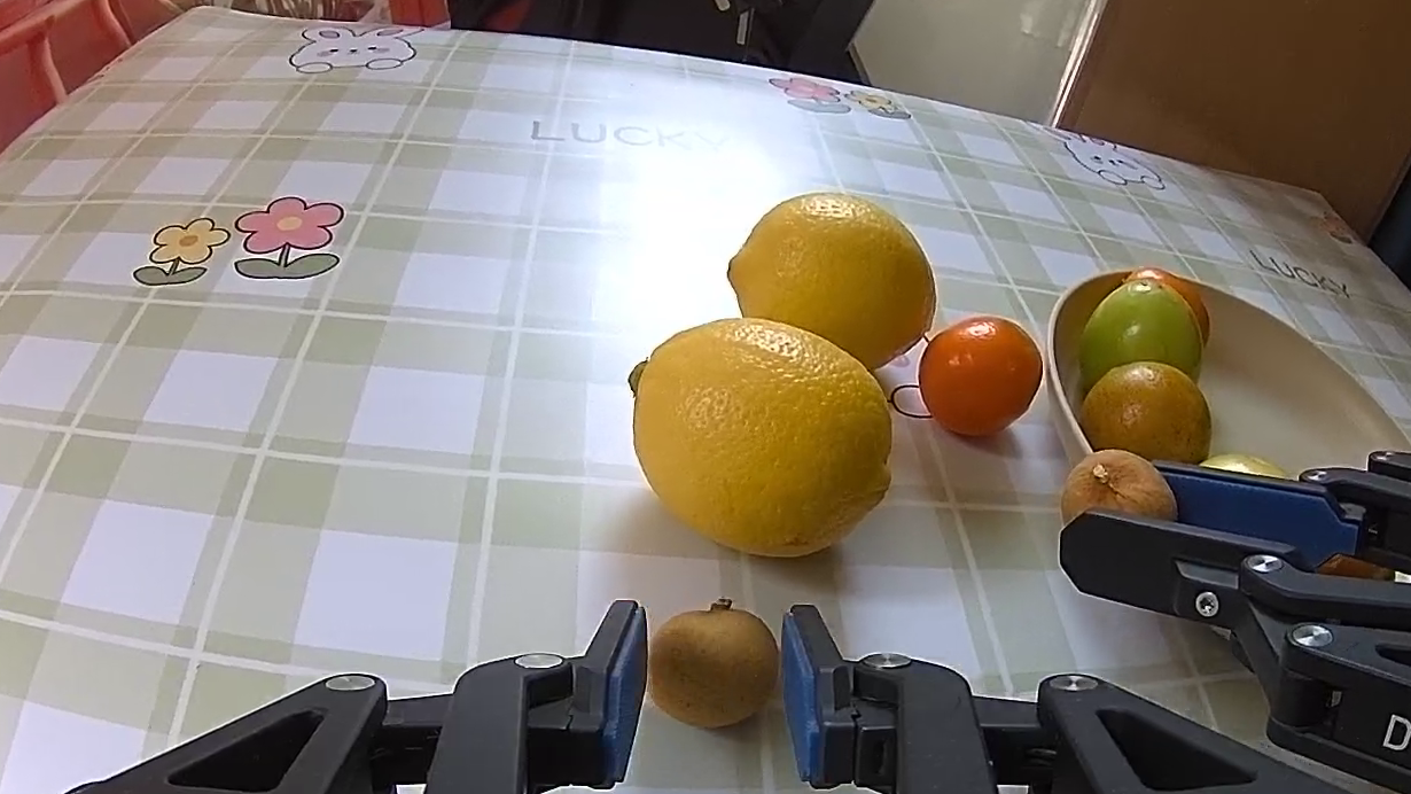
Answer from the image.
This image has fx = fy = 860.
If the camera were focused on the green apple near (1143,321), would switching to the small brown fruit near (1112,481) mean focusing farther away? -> No.
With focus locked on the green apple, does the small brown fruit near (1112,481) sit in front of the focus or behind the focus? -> In front of the focus.
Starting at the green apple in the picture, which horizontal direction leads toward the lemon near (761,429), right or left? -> Left.
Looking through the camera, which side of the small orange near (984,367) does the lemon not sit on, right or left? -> Right.
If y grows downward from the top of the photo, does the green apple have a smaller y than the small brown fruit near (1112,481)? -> Yes.
